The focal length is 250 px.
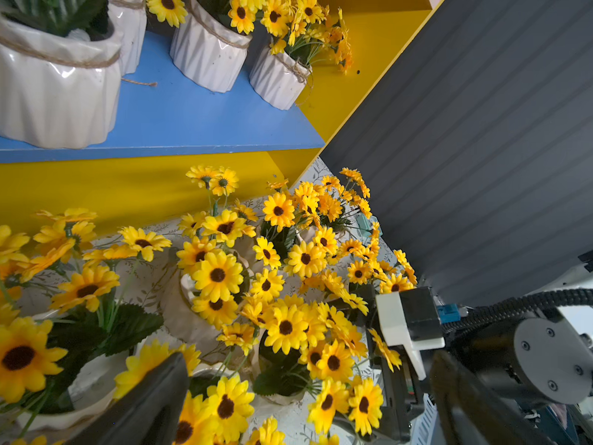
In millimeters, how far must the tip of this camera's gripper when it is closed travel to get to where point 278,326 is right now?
132

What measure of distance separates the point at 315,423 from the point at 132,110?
12.51 inches

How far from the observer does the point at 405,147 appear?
717 millimetres

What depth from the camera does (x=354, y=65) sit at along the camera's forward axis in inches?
17.77

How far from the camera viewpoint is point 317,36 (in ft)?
1.38

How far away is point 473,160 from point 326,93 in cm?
42.8

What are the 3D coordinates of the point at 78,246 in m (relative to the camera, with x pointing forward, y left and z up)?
(0.206, 0.172, -0.018)

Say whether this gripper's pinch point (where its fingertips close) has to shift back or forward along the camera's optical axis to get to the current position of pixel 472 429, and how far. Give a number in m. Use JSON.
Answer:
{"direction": "back", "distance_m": 0.024}

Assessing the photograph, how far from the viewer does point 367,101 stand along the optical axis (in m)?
0.75

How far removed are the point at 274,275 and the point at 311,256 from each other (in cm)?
4.9

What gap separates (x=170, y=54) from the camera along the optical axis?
1.149 ft

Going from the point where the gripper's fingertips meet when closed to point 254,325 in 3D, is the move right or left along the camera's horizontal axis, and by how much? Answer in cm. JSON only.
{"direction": "left", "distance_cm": 4.2}

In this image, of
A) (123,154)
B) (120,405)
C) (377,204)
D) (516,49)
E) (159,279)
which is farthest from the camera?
(377,204)

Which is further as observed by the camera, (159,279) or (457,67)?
(457,67)

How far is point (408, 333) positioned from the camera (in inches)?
7.47

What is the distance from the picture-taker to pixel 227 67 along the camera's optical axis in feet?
1.15

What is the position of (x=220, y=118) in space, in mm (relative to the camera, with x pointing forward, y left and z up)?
(344, 102, 132)

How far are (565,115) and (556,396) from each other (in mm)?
629

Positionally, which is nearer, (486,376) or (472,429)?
(472,429)

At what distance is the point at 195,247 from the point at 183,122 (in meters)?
0.15

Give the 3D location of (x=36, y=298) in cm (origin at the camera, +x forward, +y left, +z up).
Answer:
(25.4, 25.1, -6.9)

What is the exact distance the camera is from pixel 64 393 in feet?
0.61

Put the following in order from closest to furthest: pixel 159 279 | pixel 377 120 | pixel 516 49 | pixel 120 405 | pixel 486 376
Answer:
1. pixel 120 405
2. pixel 486 376
3. pixel 159 279
4. pixel 516 49
5. pixel 377 120

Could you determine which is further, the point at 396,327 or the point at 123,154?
the point at 123,154

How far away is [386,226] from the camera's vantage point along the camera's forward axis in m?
0.80

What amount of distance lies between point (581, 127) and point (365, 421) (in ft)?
2.34

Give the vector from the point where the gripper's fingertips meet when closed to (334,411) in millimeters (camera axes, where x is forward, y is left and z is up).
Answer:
(108, -27, -95)
